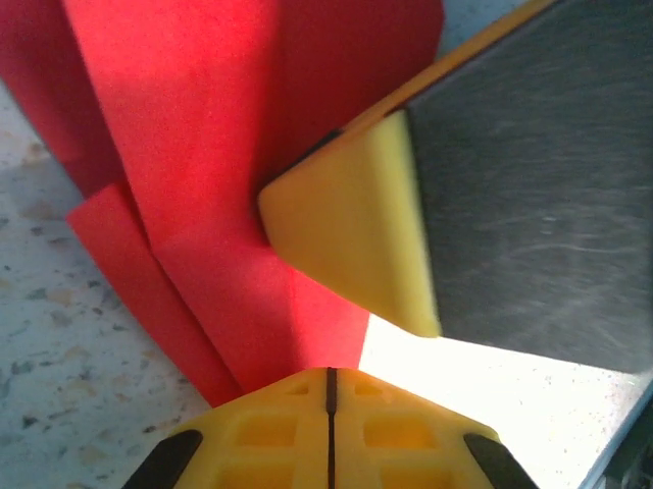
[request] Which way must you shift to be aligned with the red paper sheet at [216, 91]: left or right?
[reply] left
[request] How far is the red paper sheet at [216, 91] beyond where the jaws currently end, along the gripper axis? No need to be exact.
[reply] 1 cm
